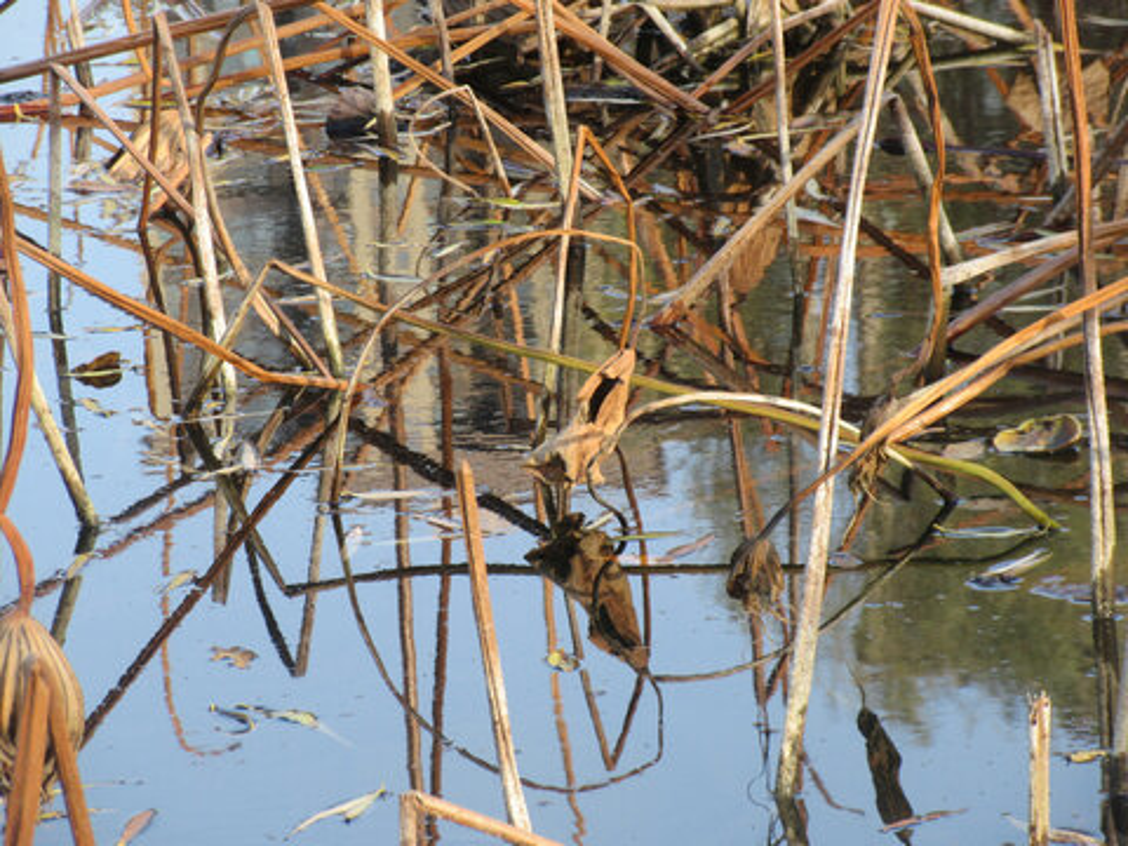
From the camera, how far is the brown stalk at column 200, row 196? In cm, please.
It's about 227.7 centimeters away.
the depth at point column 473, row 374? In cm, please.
Its depth is about 252.6 centimeters.
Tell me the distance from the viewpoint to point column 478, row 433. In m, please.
2.334 meters, roughly.
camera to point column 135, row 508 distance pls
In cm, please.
It's 218.0 centimeters away.
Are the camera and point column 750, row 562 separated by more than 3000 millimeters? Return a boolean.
False
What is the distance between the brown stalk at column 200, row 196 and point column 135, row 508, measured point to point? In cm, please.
Around 32.7 centimeters, point to point.
